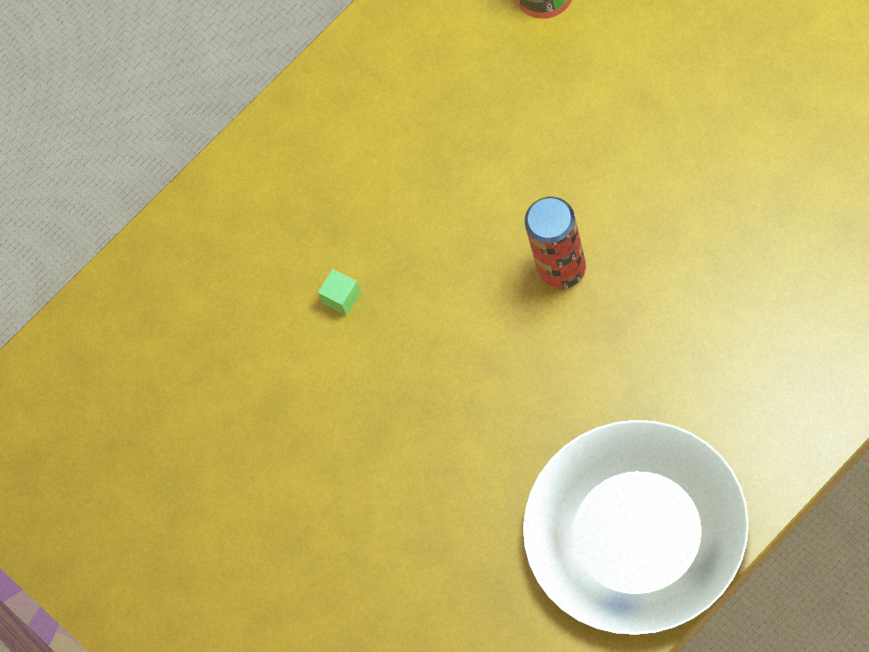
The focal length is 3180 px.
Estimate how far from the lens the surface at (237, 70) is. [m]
The camera is 4.61 metres from the surface at (237, 70).

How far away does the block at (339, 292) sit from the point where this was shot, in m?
Somewhere near 3.43 metres.

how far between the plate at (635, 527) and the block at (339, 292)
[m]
Estimated: 0.42 metres.

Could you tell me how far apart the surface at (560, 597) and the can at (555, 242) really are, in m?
The distance is about 0.37 metres.

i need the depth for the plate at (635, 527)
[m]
It's about 3.32 metres away.

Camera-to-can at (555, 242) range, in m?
Its depth is about 3.31 metres.

